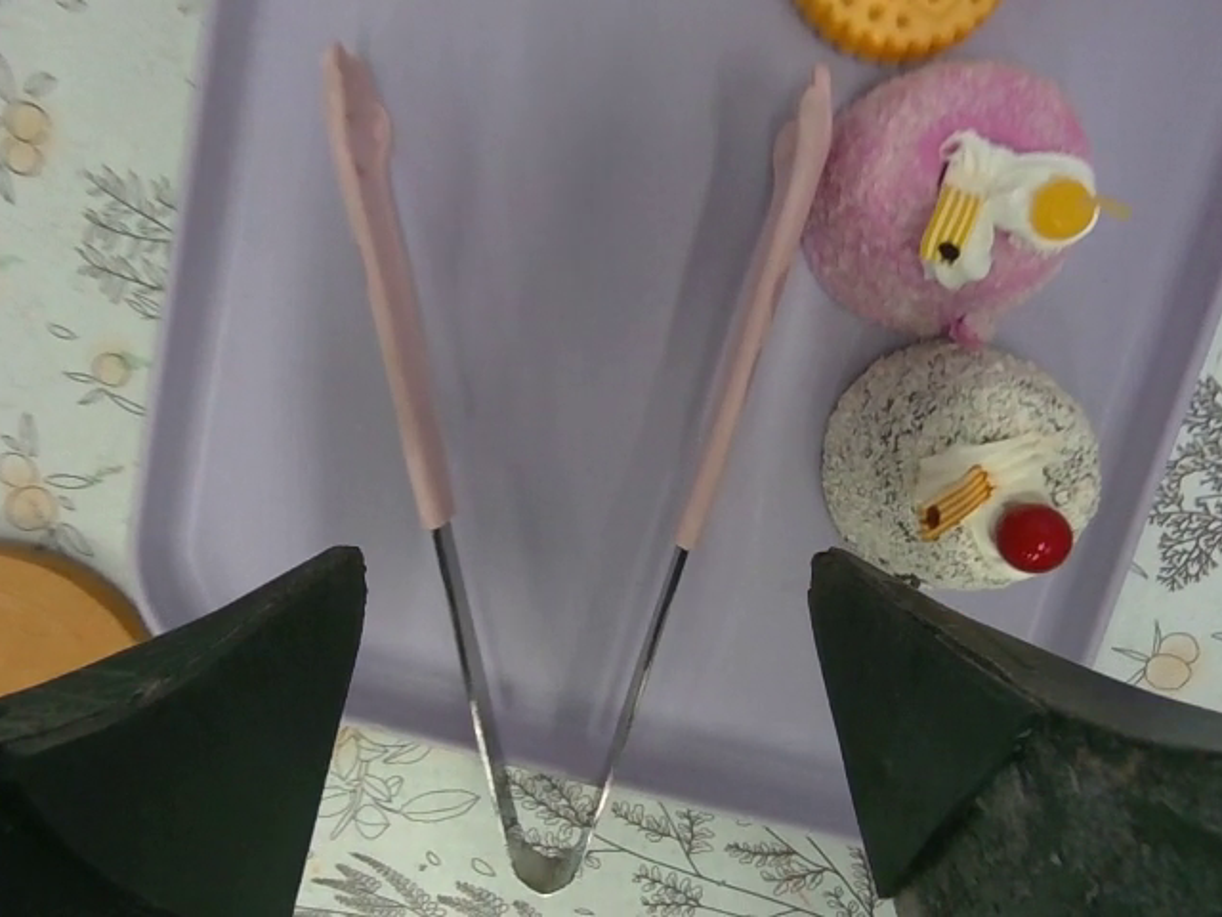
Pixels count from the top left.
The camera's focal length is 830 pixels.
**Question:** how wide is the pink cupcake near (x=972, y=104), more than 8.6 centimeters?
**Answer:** No

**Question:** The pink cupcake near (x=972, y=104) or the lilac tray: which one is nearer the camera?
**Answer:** The pink cupcake

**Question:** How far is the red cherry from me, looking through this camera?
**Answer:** 15.3 centimeters

